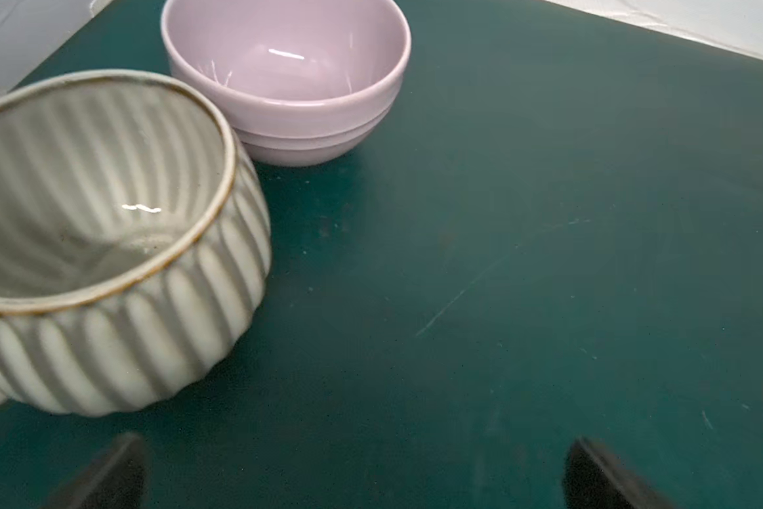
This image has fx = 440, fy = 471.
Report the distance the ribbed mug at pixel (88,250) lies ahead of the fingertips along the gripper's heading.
87 millimetres.
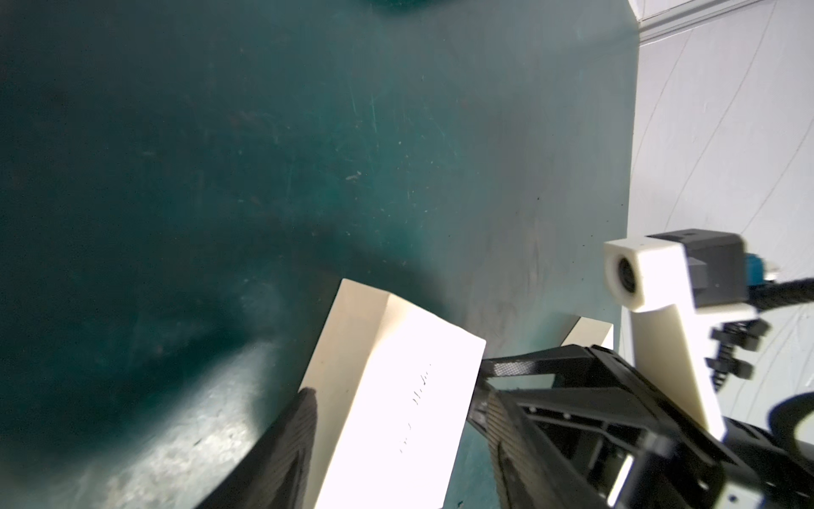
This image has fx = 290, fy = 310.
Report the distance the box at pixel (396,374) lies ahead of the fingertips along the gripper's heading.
15 millimetres.
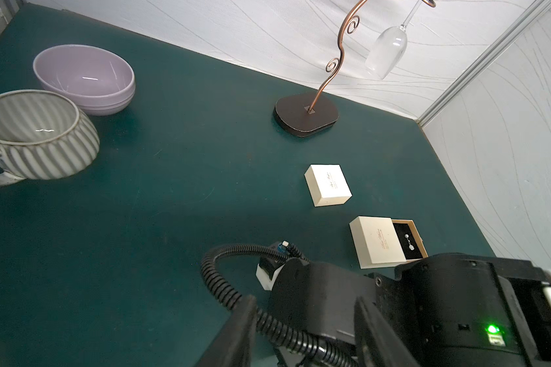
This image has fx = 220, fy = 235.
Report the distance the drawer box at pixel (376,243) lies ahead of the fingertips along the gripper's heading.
275 millimetres.
